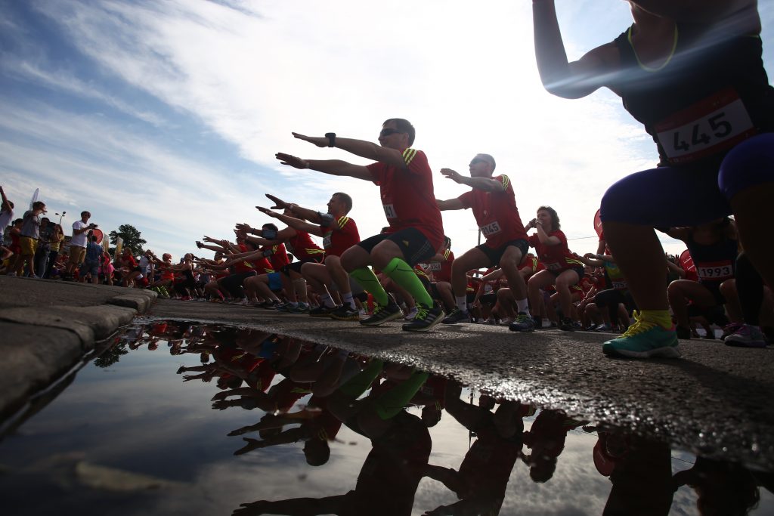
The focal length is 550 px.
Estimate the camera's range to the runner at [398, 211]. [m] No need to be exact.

2.9 m

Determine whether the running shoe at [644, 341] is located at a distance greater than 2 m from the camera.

no

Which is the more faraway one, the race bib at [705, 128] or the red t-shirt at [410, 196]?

the red t-shirt

